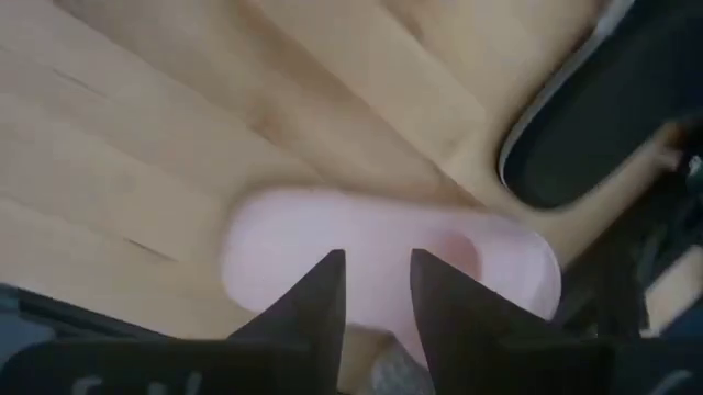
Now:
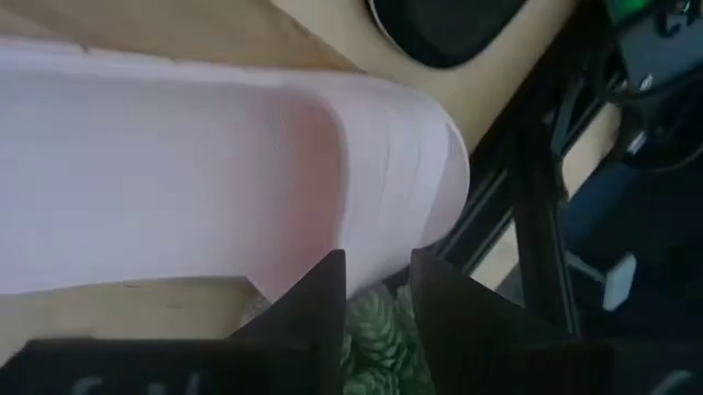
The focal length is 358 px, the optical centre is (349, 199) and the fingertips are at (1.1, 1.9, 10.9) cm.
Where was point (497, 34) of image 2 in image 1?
[587, 191]
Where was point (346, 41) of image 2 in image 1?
[479, 189]
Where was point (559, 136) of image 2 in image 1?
[645, 270]
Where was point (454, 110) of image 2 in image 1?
[552, 241]
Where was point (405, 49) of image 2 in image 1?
[520, 197]
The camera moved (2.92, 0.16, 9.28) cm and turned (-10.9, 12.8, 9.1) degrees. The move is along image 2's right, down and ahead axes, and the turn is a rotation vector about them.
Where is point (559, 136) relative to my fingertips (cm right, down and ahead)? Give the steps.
In image 1: (645, 270)
Lens distortion: small, but the shift is too small to rely on once the turn is undone
Depth by eye ≈ 24.3 cm
Right of the camera ≈ 14.5 cm
Down from the camera ≈ -4.3 cm
Offset = (right, down, depth) - fingertips = (14.5, -4.3, 24.3) - (1.1, 1.9, 10.9) = (13.4, -6.2, 13.4) cm
Between the fingers? no
